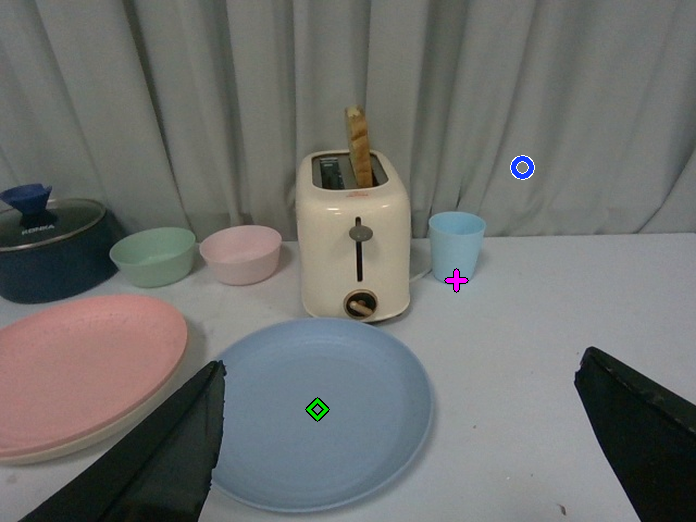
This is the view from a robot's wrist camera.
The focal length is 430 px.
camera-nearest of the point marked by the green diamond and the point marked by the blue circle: point marked by the green diamond
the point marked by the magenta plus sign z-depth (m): 0.603
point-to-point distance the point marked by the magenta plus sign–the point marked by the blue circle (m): 0.204
